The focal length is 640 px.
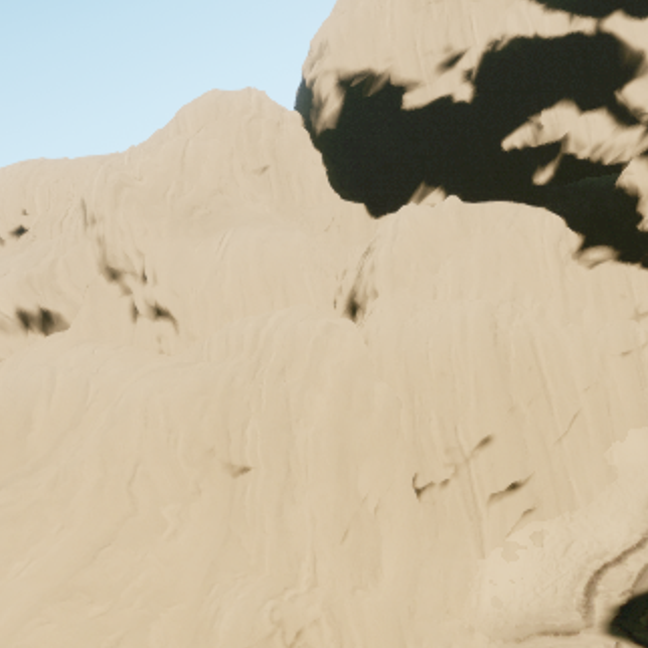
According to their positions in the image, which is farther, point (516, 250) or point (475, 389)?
point (516, 250)

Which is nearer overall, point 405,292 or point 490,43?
point 405,292

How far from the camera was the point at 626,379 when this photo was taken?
3545cm

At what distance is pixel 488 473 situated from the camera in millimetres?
30099

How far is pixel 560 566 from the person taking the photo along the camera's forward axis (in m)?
27.7

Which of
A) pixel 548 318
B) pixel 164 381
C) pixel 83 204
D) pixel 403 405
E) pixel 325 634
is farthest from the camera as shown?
pixel 83 204

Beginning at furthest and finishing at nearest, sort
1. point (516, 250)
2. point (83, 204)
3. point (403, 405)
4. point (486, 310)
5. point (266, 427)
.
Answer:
1. point (83, 204)
2. point (516, 250)
3. point (486, 310)
4. point (403, 405)
5. point (266, 427)

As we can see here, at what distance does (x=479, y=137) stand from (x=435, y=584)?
3283cm

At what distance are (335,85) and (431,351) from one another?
28.8m

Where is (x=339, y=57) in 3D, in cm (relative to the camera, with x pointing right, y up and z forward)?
(112, 2048, 5163)

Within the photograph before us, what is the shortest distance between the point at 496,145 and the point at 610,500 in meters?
26.4

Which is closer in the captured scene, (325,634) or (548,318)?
(325,634)

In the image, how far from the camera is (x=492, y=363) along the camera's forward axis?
3073 cm

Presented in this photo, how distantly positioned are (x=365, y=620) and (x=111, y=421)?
13.3 meters

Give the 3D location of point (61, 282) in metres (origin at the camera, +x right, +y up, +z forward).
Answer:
(-17.41, 2.59, 42.64)

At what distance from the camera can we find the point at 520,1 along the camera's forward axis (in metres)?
45.5

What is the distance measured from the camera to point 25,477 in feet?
82.1

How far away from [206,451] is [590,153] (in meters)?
30.2

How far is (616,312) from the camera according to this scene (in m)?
39.3

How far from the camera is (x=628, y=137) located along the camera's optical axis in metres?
39.3

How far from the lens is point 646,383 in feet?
120

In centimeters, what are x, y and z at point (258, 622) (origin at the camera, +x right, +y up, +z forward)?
(-230, -1050, 2178)

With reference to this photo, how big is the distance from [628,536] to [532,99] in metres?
29.9
